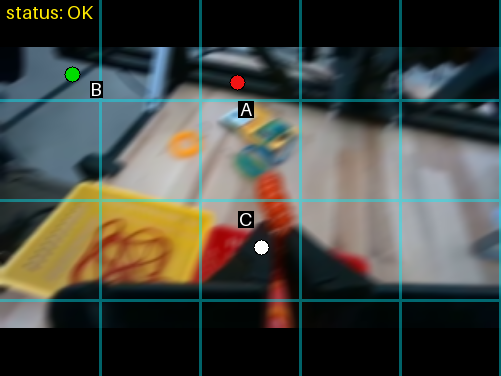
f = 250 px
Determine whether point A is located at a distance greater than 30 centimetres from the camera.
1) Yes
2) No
1) Yes
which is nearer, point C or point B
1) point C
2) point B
1) point C
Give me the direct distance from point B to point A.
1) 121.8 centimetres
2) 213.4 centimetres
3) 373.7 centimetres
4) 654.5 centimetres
2) 213.4 centimetres
